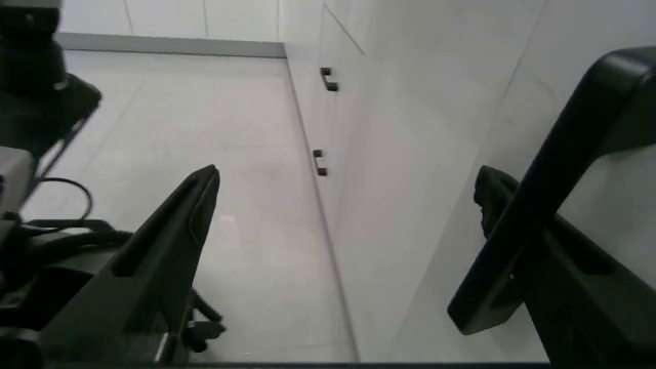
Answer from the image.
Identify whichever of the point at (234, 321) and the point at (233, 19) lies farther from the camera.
the point at (233, 19)

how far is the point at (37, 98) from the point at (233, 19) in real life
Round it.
1.56 m

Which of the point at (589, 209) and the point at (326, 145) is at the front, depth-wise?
the point at (589, 209)

